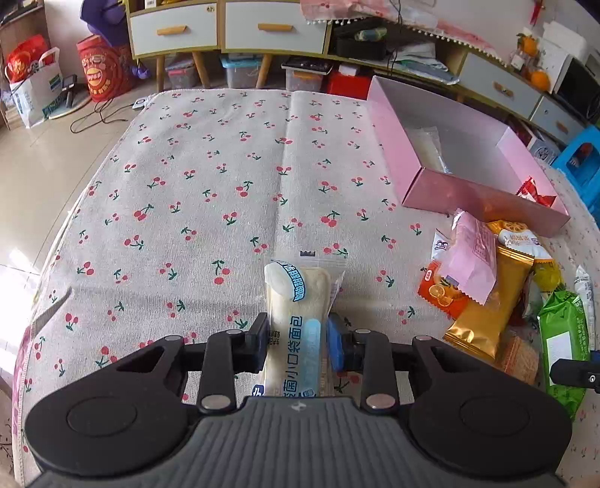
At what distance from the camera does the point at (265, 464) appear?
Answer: ~41 millimetres
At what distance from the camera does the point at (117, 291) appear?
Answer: ~162 millimetres
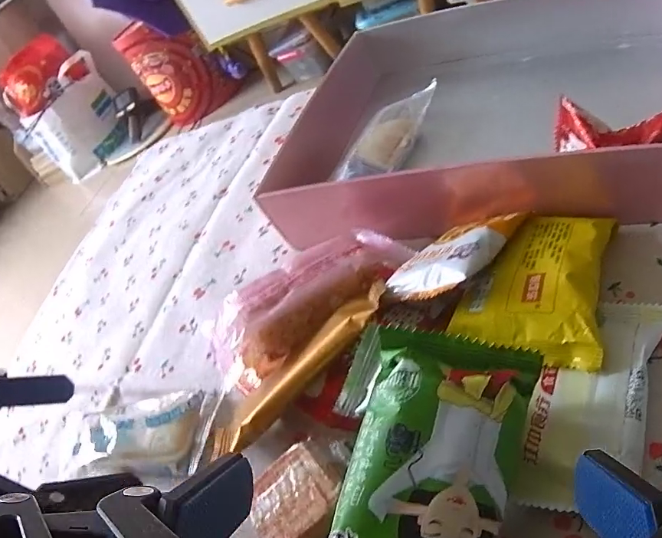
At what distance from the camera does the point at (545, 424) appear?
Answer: ~182 millimetres
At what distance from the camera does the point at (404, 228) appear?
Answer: ~293 millimetres
